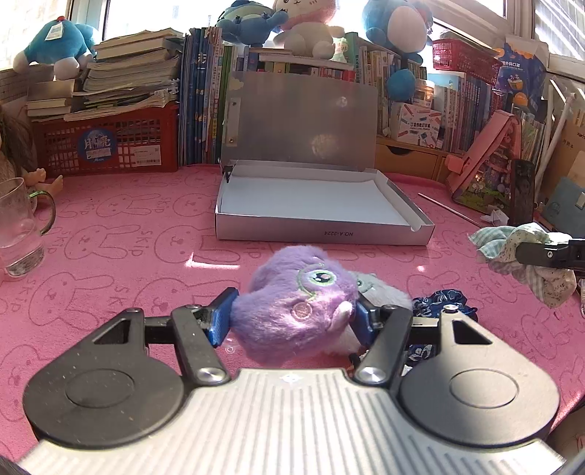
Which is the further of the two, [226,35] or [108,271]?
[226,35]

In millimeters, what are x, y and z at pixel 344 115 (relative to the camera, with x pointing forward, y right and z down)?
(525, 107, -237)

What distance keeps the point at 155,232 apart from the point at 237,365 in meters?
0.214

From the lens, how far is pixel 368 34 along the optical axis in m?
0.500

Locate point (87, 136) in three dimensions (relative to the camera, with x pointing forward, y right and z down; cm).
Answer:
(43.7, -43.7, -19.9)

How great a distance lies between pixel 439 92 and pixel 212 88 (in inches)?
21.21

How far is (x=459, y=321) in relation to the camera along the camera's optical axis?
0.082 metres

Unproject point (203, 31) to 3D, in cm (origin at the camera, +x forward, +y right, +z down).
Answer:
(39.9, -16.9, -37.6)

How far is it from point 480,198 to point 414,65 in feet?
1.197

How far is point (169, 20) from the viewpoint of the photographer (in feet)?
1.752

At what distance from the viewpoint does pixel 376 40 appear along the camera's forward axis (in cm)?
51.1

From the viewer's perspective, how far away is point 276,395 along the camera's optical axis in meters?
0.053

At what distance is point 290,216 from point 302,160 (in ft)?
0.629

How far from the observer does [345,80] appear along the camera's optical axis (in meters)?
0.510

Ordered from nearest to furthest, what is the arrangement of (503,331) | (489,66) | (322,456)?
(322,456) → (503,331) → (489,66)

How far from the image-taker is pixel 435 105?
58.1cm

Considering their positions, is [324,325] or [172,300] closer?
[324,325]

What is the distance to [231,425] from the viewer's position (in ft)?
0.142

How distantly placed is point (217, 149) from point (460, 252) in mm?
492

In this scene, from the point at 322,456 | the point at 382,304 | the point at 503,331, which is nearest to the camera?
the point at 322,456

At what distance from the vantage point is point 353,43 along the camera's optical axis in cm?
49.3

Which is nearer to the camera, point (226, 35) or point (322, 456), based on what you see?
point (322, 456)

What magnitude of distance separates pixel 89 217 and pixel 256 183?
11.48 inches
